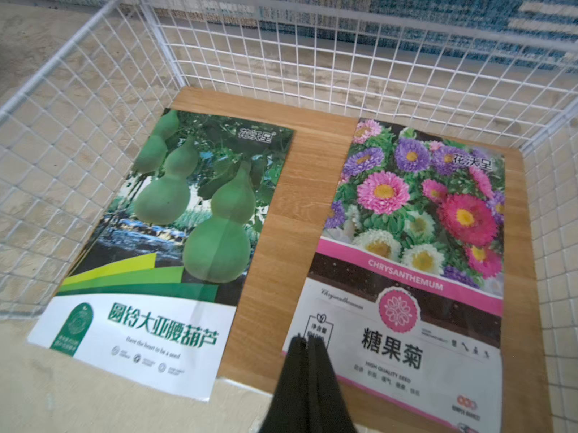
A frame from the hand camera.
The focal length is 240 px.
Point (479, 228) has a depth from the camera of 6.2in.
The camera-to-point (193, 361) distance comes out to 5.6in.
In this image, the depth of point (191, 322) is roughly 5.8in.
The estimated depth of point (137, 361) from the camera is 5.7in.
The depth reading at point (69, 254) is 6.8in.
